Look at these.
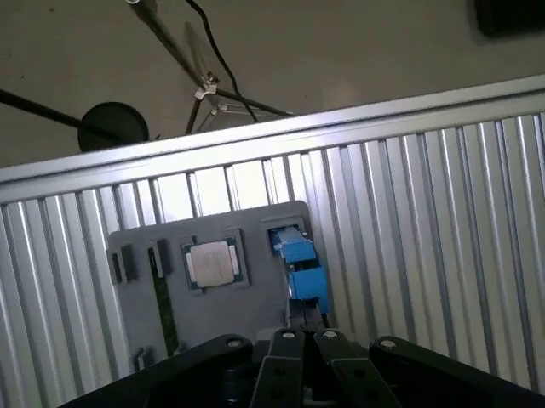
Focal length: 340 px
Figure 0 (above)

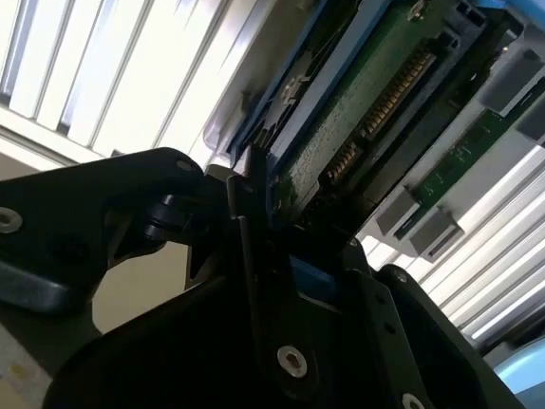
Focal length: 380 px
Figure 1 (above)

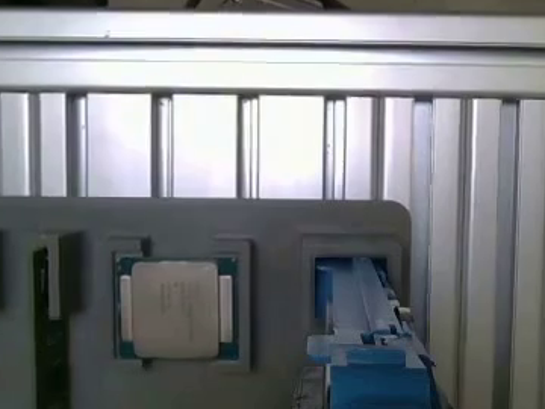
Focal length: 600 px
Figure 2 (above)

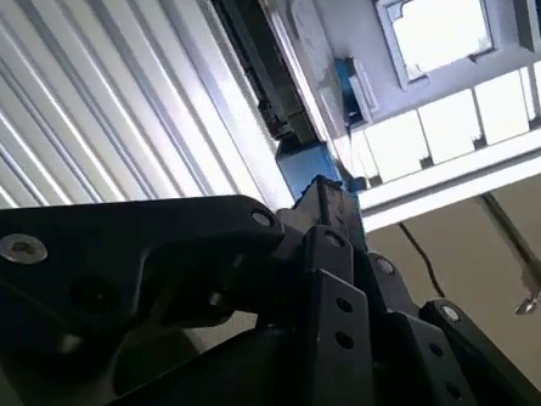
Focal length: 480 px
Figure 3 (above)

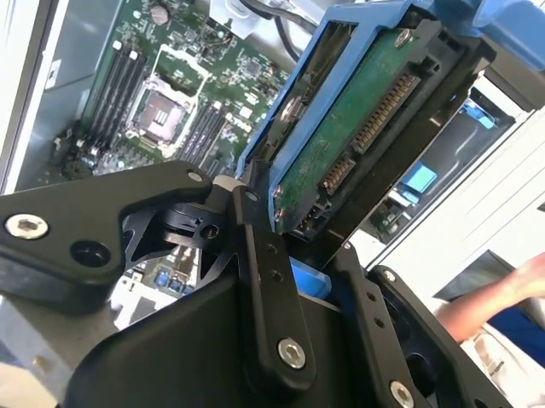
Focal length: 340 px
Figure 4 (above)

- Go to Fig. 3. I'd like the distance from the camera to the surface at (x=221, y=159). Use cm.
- About 35.9 cm
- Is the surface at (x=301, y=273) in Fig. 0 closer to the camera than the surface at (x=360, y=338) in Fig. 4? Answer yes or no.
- No
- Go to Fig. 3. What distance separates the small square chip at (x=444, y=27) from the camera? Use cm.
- About 27.9 cm
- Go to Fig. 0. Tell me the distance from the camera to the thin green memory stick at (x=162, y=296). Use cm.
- About 32.7 cm
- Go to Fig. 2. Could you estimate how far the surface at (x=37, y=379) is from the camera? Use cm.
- About 25.5 cm
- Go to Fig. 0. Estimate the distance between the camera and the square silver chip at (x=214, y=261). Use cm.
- About 32.7 cm
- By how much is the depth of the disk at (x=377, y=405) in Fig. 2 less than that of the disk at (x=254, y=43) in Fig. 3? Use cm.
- 4.2 cm
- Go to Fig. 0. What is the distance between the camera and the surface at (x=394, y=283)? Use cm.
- About 34.9 cm
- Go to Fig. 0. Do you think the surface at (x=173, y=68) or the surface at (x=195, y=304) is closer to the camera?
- The surface at (x=195, y=304)
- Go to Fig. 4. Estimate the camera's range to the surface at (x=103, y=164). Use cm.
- About 50.6 cm
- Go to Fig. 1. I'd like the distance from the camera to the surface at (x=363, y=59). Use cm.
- About 11.5 cm
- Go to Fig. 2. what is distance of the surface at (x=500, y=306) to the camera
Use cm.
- About 27.2 cm
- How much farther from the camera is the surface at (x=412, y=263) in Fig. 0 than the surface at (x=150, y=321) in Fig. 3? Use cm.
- 25.4 cm
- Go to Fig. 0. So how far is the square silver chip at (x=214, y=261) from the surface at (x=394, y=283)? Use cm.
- About 18.6 cm
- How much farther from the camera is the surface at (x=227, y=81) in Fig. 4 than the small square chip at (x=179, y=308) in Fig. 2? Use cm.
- 18.7 cm
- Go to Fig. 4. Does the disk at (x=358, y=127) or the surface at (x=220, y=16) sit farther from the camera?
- The surface at (x=220, y=16)
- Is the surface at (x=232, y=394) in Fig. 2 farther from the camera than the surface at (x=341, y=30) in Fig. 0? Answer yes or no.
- No
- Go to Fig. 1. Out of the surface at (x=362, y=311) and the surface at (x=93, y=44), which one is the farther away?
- The surface at (x=93, y=44)
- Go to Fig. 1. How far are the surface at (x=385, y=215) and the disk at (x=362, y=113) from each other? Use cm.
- About 19.1 cm
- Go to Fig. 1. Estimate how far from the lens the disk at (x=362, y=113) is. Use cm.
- About 10.6 cm
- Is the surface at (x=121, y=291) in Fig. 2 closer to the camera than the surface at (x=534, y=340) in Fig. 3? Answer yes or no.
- Yes
